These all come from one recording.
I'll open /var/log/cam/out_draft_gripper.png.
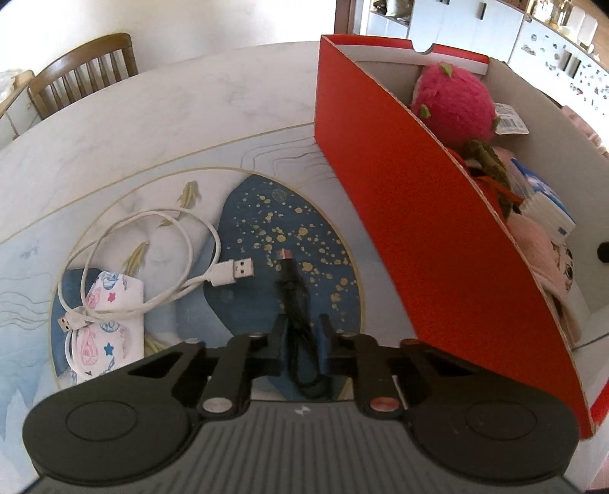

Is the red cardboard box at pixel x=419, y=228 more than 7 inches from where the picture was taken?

No.

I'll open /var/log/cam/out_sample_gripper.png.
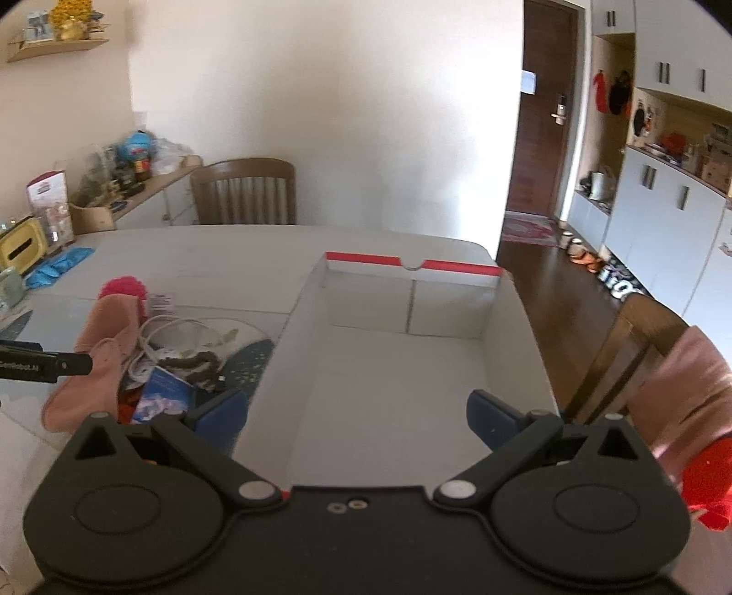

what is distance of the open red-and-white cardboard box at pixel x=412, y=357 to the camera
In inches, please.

Close to 15.7 inches.

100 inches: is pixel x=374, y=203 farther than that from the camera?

No.

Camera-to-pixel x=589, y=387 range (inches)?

I'd say 25.1 inches.

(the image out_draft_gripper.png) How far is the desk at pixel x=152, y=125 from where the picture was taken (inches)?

The desk at pixel x=152, y=125 sits about 11.2 inches away.

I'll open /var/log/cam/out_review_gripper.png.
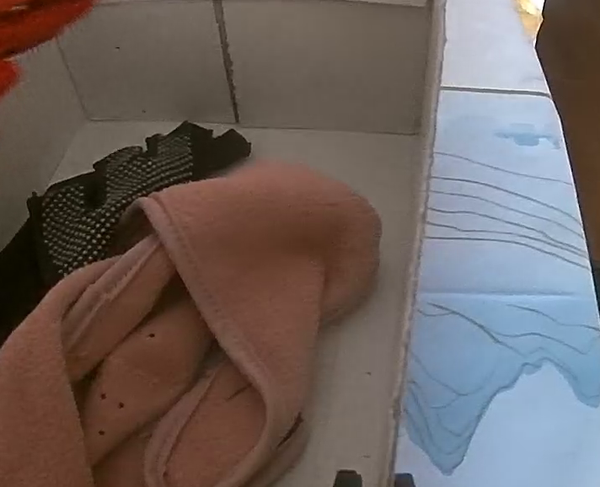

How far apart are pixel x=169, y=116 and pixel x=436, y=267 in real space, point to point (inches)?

About 7.0 inches apart.

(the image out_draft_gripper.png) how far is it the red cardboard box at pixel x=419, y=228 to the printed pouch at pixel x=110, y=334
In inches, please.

My estimate is 8.1 inches.

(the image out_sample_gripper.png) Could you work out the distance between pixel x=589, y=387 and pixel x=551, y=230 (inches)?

Approximately 95.5 inches.

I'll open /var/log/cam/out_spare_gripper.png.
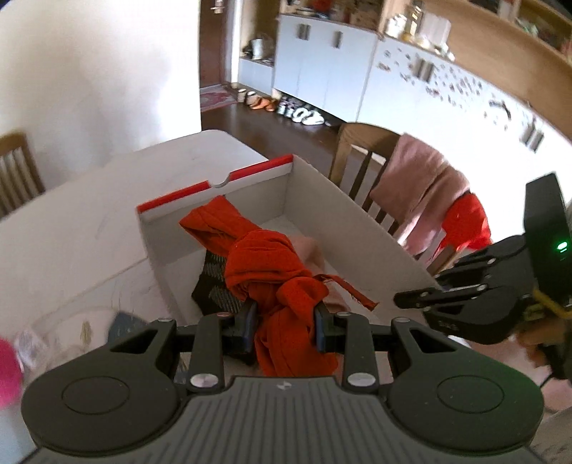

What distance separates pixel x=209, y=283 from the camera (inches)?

11.7 inches from the camera.

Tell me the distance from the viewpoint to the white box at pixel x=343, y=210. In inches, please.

Estimated at 12.0 inches.

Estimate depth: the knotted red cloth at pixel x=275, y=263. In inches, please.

It's roughly 5.6 inches from the lens.

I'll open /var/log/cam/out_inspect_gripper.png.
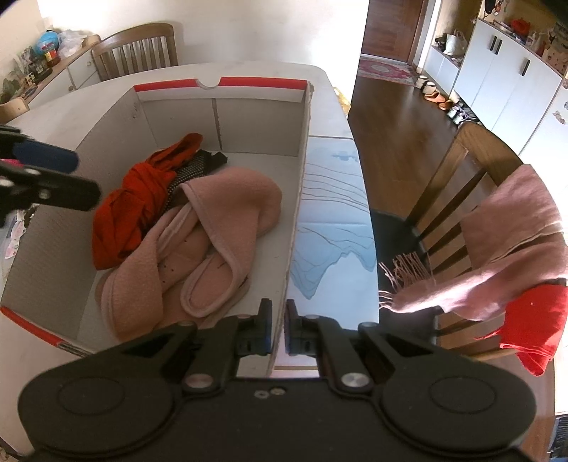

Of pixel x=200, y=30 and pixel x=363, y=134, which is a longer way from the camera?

Pixel x=363, y=134 is the more distant one.

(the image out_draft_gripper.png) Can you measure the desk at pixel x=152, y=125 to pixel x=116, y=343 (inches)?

Roughly 10.0 inches in a straight line.

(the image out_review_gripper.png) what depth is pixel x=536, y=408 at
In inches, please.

The camera is 9.1 inches from pixel x=536, y=408.

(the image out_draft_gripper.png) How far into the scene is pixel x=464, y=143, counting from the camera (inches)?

That's 7.7 inches.

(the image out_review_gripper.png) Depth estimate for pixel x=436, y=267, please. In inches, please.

About 11.0 inches from the camera.

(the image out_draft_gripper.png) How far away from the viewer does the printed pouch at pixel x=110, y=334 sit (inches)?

Its depth is about 6.3 inches.

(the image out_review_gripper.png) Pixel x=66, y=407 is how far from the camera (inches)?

7.5 inches, roughly.

